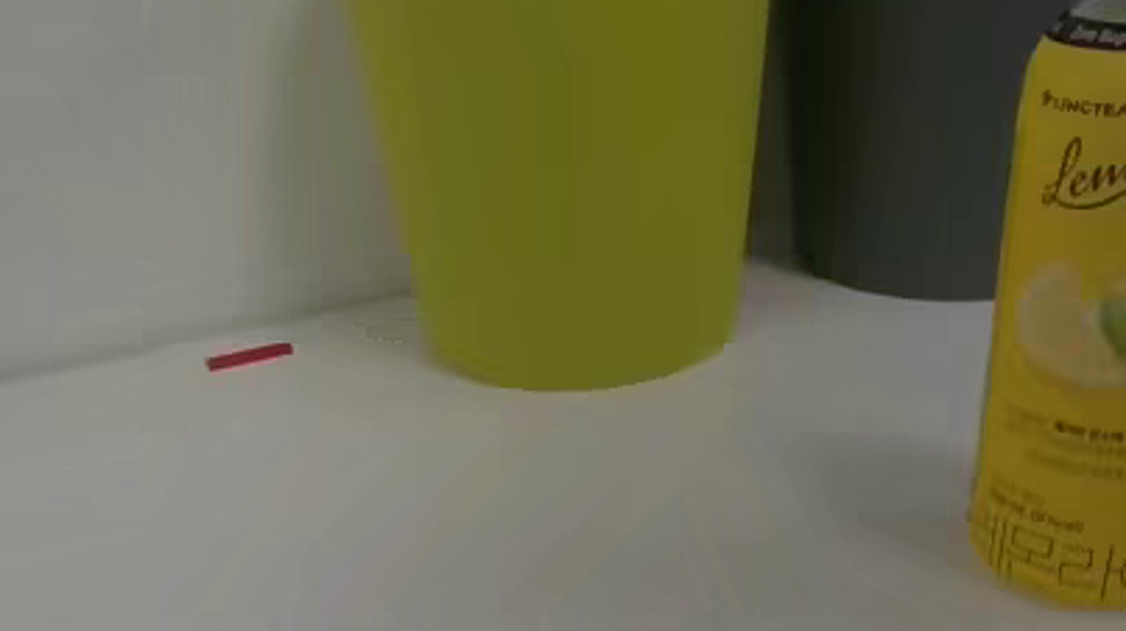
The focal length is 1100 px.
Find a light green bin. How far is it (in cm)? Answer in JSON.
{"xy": [568, 85], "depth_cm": 42.8}
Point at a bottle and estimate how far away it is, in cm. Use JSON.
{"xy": [1063, 350], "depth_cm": 29.8}
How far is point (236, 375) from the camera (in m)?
0.564
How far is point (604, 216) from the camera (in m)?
0.458
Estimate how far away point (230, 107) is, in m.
0.558
